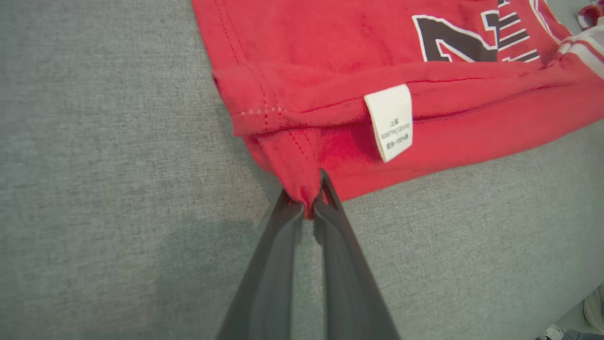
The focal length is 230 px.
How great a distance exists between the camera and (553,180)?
183 millimetres

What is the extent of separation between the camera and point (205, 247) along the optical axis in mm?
98

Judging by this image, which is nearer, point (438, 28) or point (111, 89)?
point (111, 89)

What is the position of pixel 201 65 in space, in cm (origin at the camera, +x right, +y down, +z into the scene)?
(-4.9, -4.8, 11.1)

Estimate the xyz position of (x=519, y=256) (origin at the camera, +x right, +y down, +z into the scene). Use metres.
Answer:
(0.156, 0.066, 0.159)

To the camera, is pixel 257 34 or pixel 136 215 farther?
pixel 257 34

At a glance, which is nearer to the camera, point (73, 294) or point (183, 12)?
point (73, 294)

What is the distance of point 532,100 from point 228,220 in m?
0.233

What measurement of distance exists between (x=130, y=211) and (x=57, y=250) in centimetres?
2.8

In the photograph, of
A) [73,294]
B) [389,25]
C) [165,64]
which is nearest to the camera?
[73,294]

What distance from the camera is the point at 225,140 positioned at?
0.107 m

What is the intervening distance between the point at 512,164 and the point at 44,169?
0.893 feet

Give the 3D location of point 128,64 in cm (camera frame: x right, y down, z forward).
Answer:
(-7.8, -4.5, 10.1)

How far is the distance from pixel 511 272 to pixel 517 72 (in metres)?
0.147

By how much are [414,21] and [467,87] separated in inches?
2.29

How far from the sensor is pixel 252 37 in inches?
4.65

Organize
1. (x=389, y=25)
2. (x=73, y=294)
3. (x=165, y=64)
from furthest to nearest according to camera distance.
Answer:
(x=389, y=25), (x=165, y=64), (x=73, y=294)

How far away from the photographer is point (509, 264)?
0.154 metres

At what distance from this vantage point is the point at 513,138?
16.5 cm

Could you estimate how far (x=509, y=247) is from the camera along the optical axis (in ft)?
0.513

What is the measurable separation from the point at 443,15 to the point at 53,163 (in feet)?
0.798

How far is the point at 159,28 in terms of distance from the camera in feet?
0.356

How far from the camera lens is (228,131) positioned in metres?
0.109
